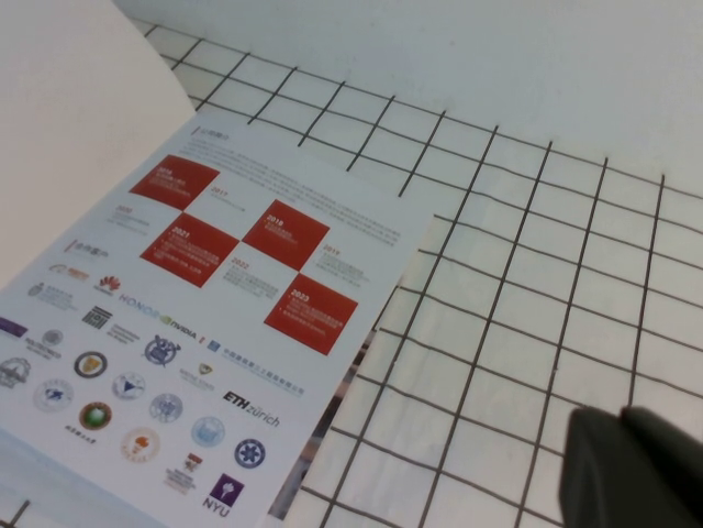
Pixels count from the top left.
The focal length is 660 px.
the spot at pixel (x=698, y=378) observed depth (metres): 0.44
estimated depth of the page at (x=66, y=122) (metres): 0.48
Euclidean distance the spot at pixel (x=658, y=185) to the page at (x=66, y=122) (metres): 0.46
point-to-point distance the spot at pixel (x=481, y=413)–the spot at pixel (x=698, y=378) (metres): 0.15
